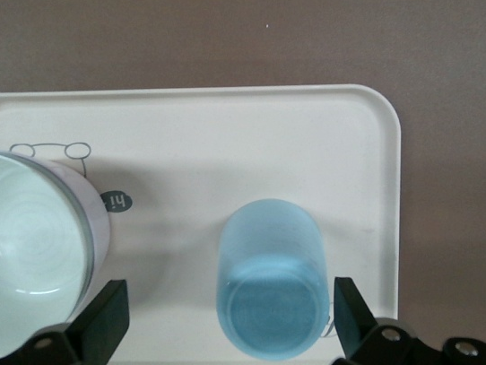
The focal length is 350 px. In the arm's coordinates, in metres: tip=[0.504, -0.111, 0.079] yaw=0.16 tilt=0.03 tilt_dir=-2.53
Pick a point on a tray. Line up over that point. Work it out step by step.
Tray: at (175, 159)
Spot straight below the gripper: (232, 285)
Gap right in the picture ≈ -0.048 m
Gap up in the picture ≈ 0.050 m
Picture right, in the arm's axes = (cos(yaw), sin(yaw)) = (cos(0.16), sin(0.16)) = (0.987, 0.159)
Picture up, in the arm's axes = (-sin(yaw), cos(yaw)) = (-0.159, 0.987)
Move = gap right × picture right + gap up × picture up = -0.048 × (0.987, 0.159) + 0.050 × (-0.159, 0.987) = (-0.055, 0.042) m
Target = tip + move = (0.504, -0.111) + (-0.055, 0.042) = (0.449, -0.069) m
Length of the move = √((-0.055)² + 0.042²) = 0.069 m
Already lined up (within 0.02 m)? 0.069 ≥ 0.02, so no
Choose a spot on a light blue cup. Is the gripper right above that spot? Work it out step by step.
Light blue cup: at (273, 299)
Spot straight below the gripper: (232, 285)
Gap right in the picture ≈ 0.019 m
Gap up in the picture ≈ -0.002 m
Picture right, in the arm's axes = (cos(yaw), sin(yaw)) = (cos(0.16), sin(0.16)) = (0.987, 0.159)
Picture up, in the arm's axes = (-sin(yaw), cos(yaw)) = (-0.159, 0.987)
Move = gap right × picture right + gap up × picture up = 0.019 × (0.987, 0.159) + (-0.002) × (-0.159, 0.987) = (0.019, 0.001) m
Target = tip + move = (0.504, -0.111) + (0.019, 0.001) = (0.523, -0.110) m
Length of the move = √(0.019² + 0.001²) = 0.019 m
Lined up (within 0.02 m)? 0.019 < 0.02, so yes
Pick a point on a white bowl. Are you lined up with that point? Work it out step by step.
White bowl: at (38, 230)
Spot straight below the gripper: (232, 285)
Gap right in the picture ≈ -0.141 m
Gap up in the picture ≈ 0.005 m
Picture right, in the arm's axes = (cos(yaw), sin(yaw)) = (cos(0.16), sin(0.16)) = (0.987, 0.159)
Picture up, in the arm's axes = (-sin(yaw), cos(yaw)) = (-0.159, 0.987)
Move = gap right × picture right + gap up × picture up = -0.141 × (0.987, 0.159) + 0.005 × (-0.159, 0.987) = (-0.140, -0.017) m
Target = tip + move = (0.504, -0.111) + (-0.140, -0.017) = (0.364, -0.128) m
Length of the move = √((-0.140)² + (-0.017)²) = 0.141 m
Lined up (within 0.02 m)? 0.141 ≥ 0.02, so no
